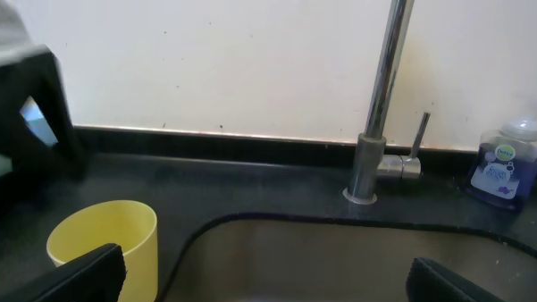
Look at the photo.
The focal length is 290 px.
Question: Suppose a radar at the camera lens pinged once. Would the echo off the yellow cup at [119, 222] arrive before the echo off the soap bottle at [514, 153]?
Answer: Yes

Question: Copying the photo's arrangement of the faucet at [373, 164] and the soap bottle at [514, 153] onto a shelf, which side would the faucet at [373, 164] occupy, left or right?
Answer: Left

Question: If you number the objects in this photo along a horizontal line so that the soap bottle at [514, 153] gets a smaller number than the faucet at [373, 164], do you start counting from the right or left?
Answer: Right

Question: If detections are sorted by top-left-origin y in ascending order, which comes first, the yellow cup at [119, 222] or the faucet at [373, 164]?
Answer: The faucet

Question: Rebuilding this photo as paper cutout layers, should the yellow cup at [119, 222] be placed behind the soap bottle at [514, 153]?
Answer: No

